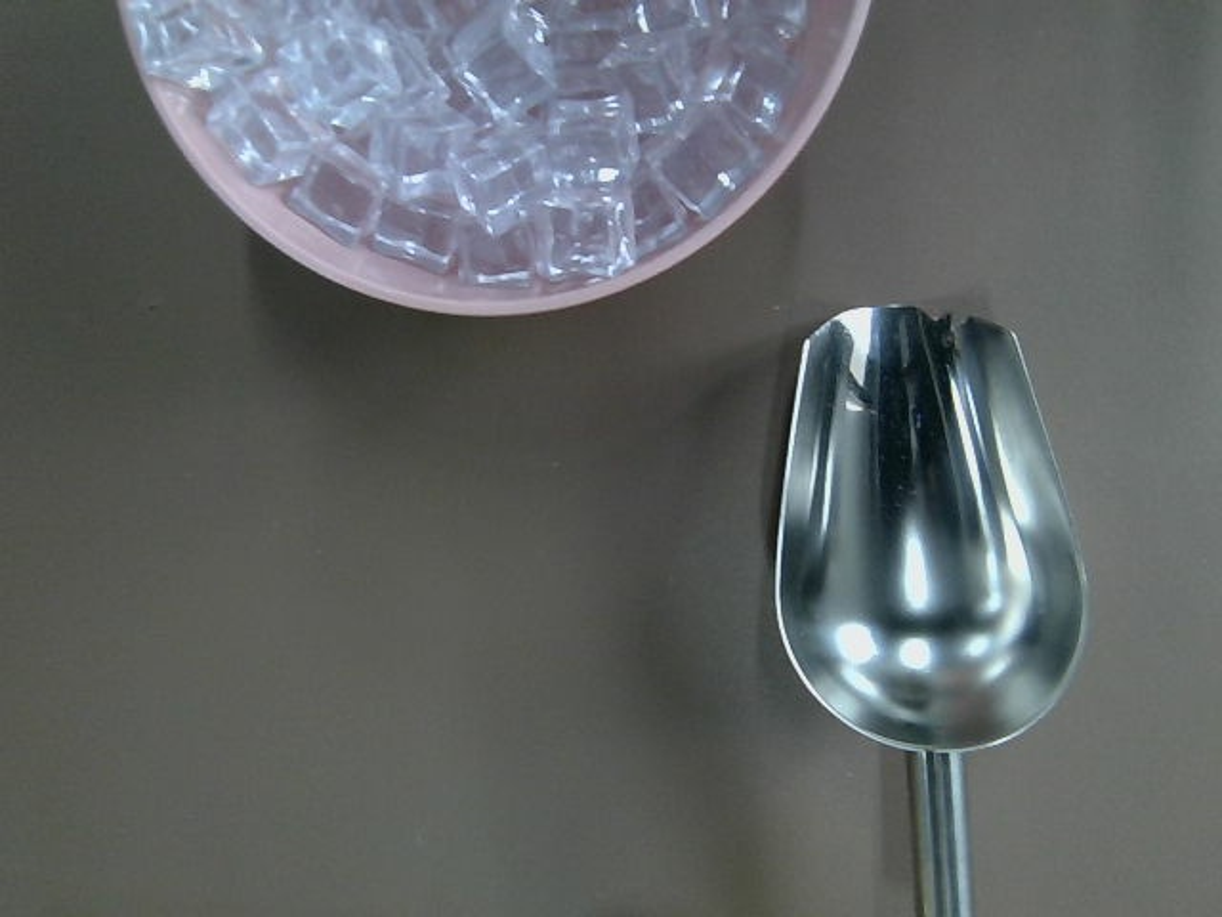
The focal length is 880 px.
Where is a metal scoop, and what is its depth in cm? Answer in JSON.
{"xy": [930, 583], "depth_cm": 30.0}
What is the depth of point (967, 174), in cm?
30.9
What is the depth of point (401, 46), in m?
0.256
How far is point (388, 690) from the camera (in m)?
0.345
